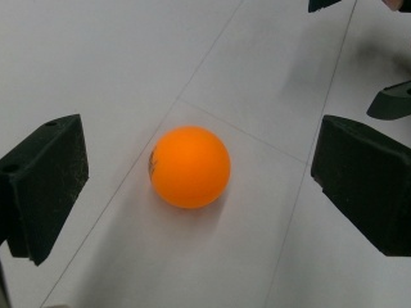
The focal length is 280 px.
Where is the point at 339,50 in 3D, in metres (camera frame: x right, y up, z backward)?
(0.112, 0.087, -0.244)

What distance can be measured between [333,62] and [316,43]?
0.022 meters

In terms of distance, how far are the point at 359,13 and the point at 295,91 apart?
0.447ft

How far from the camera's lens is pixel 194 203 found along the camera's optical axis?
12.8 centimetres

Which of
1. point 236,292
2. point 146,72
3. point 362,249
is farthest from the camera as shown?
point 146,72

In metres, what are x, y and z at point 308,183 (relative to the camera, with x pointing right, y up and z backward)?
(0.062, -0.018, -0.175)

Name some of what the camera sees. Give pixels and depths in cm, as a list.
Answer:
- ball (189, 167): 12.1 cm

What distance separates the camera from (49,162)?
7.2 centimetres

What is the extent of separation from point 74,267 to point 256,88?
16.0 cm

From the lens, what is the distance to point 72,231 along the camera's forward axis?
0.131 meters

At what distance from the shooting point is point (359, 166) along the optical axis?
0.082m

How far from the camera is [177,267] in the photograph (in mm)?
135

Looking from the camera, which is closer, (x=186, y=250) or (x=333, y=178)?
(x=333, y=178)

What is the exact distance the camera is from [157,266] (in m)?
0.133

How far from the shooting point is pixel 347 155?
0.282 ft

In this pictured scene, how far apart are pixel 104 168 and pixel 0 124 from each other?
0.064 meters

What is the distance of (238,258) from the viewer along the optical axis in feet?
0.473

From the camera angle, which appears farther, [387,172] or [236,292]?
[236,292]
